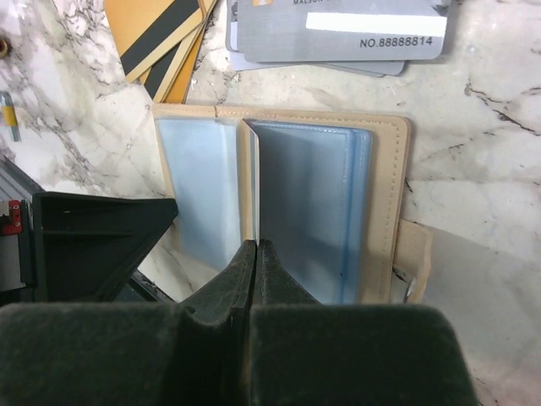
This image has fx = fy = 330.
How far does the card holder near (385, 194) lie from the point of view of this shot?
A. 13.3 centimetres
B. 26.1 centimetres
A

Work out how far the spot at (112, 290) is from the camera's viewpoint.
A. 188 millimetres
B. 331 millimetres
A

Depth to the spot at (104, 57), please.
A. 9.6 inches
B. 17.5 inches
A

